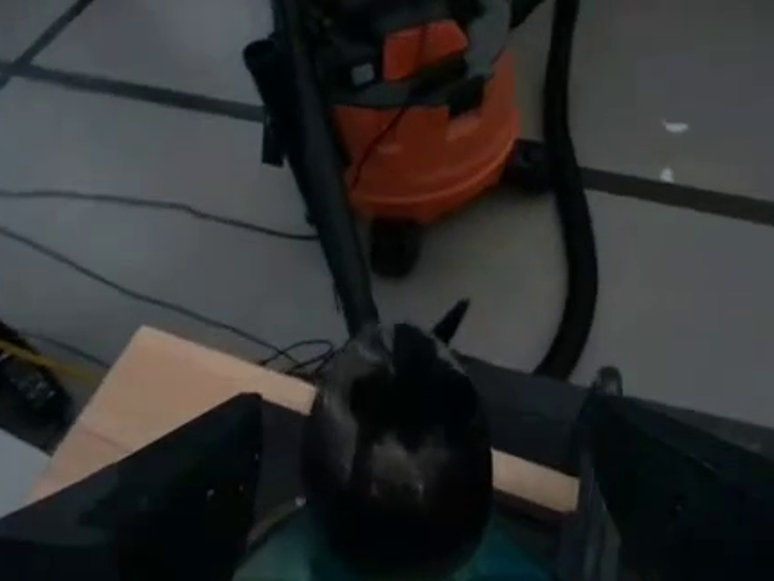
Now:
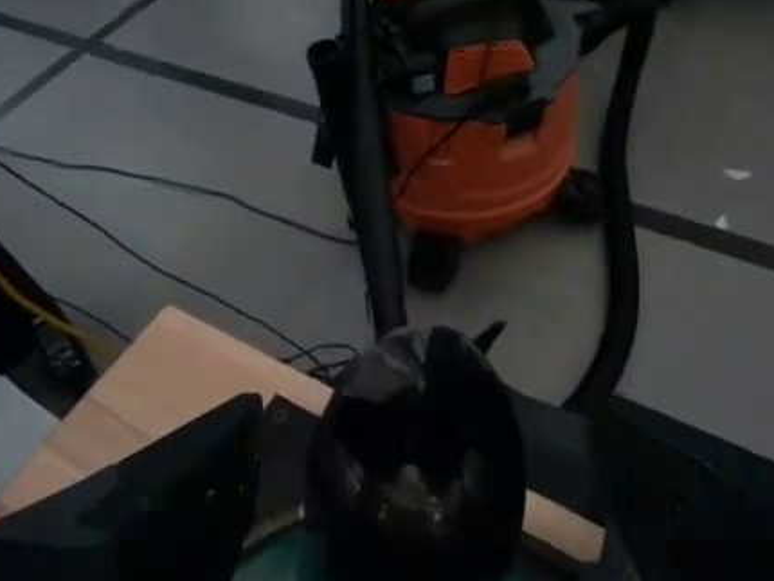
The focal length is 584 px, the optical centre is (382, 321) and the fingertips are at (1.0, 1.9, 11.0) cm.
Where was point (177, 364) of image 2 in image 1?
[162, 382]
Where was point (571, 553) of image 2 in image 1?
[550, 505]
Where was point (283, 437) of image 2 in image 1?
[278, 436]
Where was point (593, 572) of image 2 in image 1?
[572, 521]
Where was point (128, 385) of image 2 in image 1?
[117, 410]
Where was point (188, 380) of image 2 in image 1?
[173, 396]
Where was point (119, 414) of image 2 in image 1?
[113, 439]
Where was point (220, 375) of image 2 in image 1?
[203, 386]
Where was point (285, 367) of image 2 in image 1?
[263, 370]
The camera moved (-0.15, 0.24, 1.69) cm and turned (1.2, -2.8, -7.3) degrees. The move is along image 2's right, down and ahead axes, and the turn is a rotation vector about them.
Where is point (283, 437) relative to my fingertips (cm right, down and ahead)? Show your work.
In image 1: (278, 436)
Lens distortion: small
Corrected for the turn = (278, 436) rotated by (-1.2, 2.8, 7.3) degrees = (292, 435)
Parallax in x = 292 - 283 = 9 px, too small to triangulate
Estimated depth ≈ 27.9 cm
Right of the camera = (x - centre x) · depth / focal length = (283 - 382) · 27.9 / 584 = -4.7 cm
Down from the camera = (y - centre y) · depth / focal length = (437 - 321) · 27.9 / 584 = 5.5 cm
From the fingertips = (right, down, depth) - fingertips = (-4.7, 5.5, 27.9) - (1.0, 1.9, 11.0) = (-5.7, 3.6, 16.9) cm
If I closed now, would that point be between the fingertips? no
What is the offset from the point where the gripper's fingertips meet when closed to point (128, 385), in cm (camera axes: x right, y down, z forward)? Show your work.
In image 1: (117, 410)
Lens distortion: small, but the point shifts too little to triangulate reliably
Estimated depth ≈ 32.8 cm
Right of the camera = (x - centre x) · depth / focal length = (128 - 382) · 32.8 / 584 = -14.3 cm
Down from the camera = (y - centre y) · depth / focal length = (385 - 321) · 32.8 / 584 = 3.6 cm
From the fingertips = (right, down, depth) - fingertips = (-14.3, 3.6, 32.8) - (1.0, 1.9, 11.0) = (-15.3, 1.7, 21.8) cm
If I closed now, would that point be between the fingertips? no
